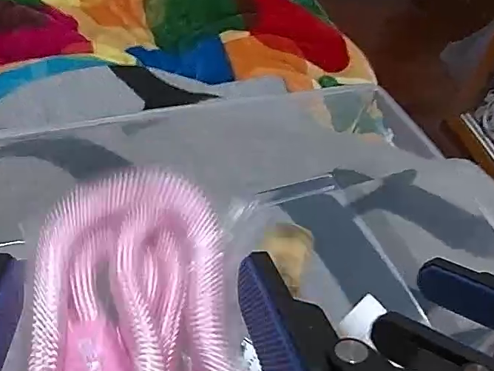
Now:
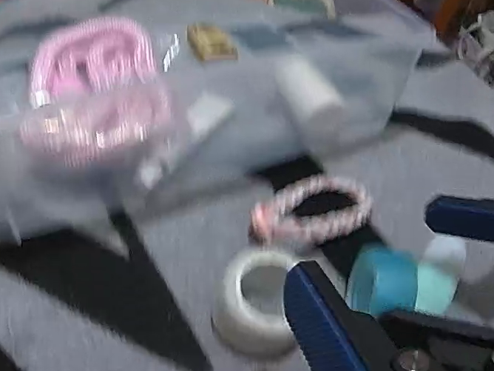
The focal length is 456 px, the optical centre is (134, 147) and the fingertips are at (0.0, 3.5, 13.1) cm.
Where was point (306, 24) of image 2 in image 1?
[377, 194]
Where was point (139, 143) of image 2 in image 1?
out of view
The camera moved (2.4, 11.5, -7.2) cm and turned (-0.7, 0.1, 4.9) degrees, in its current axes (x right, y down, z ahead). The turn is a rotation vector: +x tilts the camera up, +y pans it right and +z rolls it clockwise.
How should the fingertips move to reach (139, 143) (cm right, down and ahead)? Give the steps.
In image 1: out of view, so can't triangulate
Estimated depth ≈ 18.2 cm
Right of the camera = (x - centre x) × depth / focal length = (139 - 134) × 18.2 / 456 = 0.2 cm
Down from the camera = (y - centre y) × depth / focal length = (143 - 147) × 18.2 / 456 = -0.2 cm
From the fingertips = (right, down, depth) - fingertips = (0.2, -0.2, 18.2) - (0.0, 3.5, 13.1) = (0.2, -3.7, 5.1) cm
Would the fingertips close on that exact spot? no
